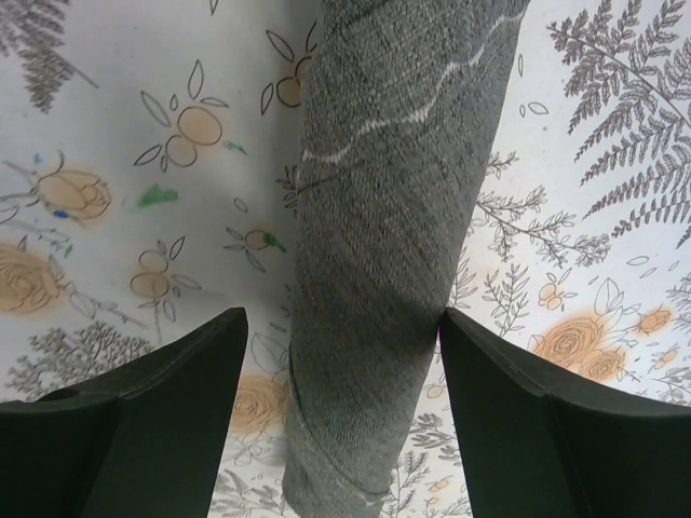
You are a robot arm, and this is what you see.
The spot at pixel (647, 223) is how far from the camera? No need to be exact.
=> 8 inches.
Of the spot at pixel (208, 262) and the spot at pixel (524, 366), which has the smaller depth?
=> The spot at pixel (524, 366) is the nearer one.
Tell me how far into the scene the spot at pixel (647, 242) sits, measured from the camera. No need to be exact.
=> The spot at pixel (647, 242) sits about 8 inches away.
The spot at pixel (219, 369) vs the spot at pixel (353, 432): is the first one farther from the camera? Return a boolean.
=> False
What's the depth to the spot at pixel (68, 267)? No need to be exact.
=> Somewhere near 6 inches.
